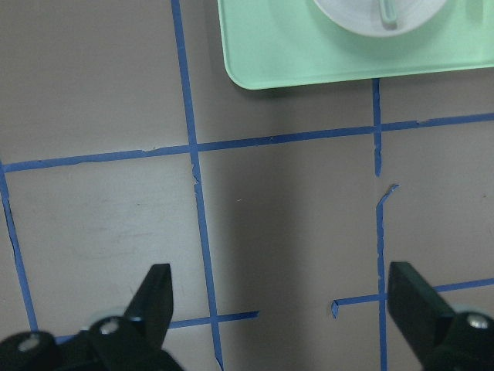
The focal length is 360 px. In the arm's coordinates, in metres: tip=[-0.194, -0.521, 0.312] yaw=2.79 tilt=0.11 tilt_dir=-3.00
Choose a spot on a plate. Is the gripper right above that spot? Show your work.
Plate: pixel (359, 15)
Spot straight below the gripper: (244, 178)
Gap right in the image ≈ 0.143 m
Gap up in the image ≈ 0.195 m
Image right, in the arm's axes = (cos(yaw), sin(yaw)) = (cos(2.79), sin(2.79)) = (-0.939, 0.344)
Image up, in the arm's axes = (-sin(yaw), cos(yaw)) = (-0.344, -0.939)
Move = gap right × image right + gap up × image up = 0.143 × (-0.939, 0.344) + 0.195 × (-0.344, -0.939) = (-0.201, -0.134) m
Goal = tip + move = (-0.194, -0.521) + (-0.201, -0.134) = (-0.395, -0.655) m
Length of the move = √((-0.201)² + (-0.134)²) = 0.242 m
Lined up (within 0.02 m)? 0.242 ≥ 0.02, so no
